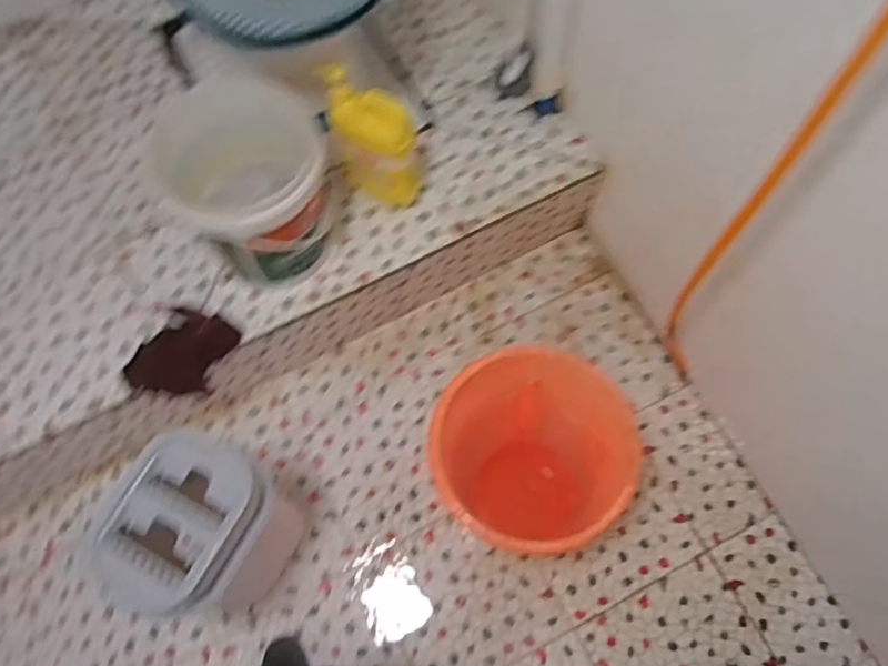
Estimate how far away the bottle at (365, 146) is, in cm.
120.1
